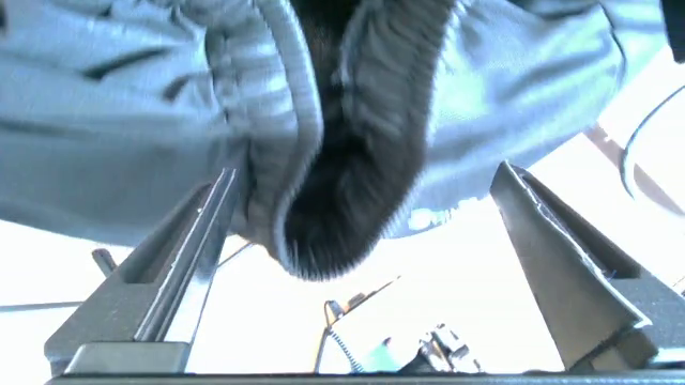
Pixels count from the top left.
Operator: Tell me how far into the scene the point at (484, 256) sits, measured from the camera. Roughly is fine.
Robot: Roughly 1.2 m
Operator: So how far away from us is the point at (455, 333) in this picture? Roughly is fine.
Robot: Roughly 0.9 m
Operator: Estimate the depth separation of the point at (581, 165) relative to the point at (537, 340). Roughly is fine.
Robot: Roughly 0.2 m
Operator: Guess how far the point at (667, 166) is from the lens. Roughly is fine.
Robot: Roughly 1.2 m
Operator: Check: the point at (606, 155) nearer than 2.4 m to camera?
Robot: Yes
Operator: Can you tell how far the point at (598, 214) is from the camera? Roughly is fine.
Robot: Roughly 1.3 m
Operator: What is the distance between the point at (667, 166) and the point at (537, 340), measured point to point? Roughly is fine.
Robot: Roughly 0.8 m
